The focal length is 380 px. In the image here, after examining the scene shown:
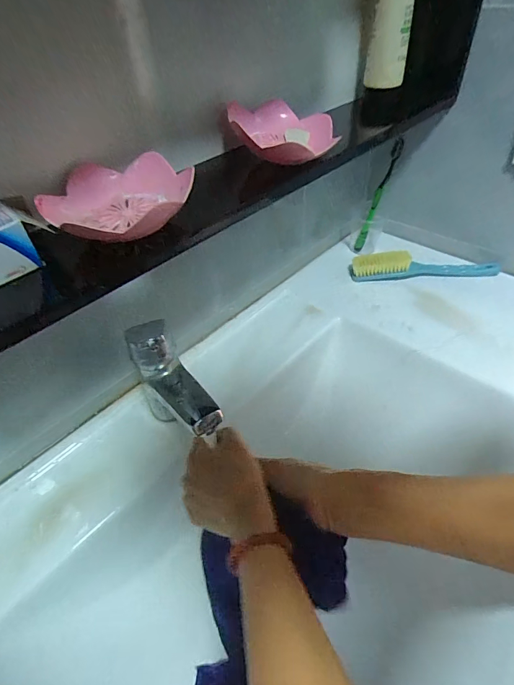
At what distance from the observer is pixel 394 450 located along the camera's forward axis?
0.49m

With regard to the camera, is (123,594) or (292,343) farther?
(292,343)

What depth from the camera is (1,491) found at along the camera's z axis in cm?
40.8

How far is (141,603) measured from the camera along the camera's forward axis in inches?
16.30

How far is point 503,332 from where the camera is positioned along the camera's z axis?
52.2 cm

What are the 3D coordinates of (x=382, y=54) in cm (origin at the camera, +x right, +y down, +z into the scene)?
(15.0, -34.4, 45.5)

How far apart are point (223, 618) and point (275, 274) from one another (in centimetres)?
47.0

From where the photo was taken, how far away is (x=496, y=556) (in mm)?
279

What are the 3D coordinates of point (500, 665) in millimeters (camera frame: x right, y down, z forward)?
(186, 247, 288)

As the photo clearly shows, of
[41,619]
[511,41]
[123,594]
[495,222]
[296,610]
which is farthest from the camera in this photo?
[495,222]

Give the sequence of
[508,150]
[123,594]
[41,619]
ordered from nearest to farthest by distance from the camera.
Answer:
[41,619], [123,594], [508,150]

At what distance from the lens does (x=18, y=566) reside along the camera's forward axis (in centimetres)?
36.1

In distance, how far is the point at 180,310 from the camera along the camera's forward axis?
0.50 m

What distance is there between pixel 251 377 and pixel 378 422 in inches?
7.10

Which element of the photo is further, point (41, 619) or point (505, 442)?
point (505, 442)

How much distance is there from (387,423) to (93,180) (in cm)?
43.4

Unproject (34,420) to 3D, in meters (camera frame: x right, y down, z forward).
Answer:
(-0.249, 0.087, 0.423)

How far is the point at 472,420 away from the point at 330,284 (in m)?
0.29

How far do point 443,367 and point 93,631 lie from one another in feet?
1.64

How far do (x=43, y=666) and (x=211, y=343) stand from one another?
1.232 feet

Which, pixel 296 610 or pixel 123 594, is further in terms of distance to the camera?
pixel 123 594

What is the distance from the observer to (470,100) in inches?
20.56

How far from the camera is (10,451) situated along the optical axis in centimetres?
41.0
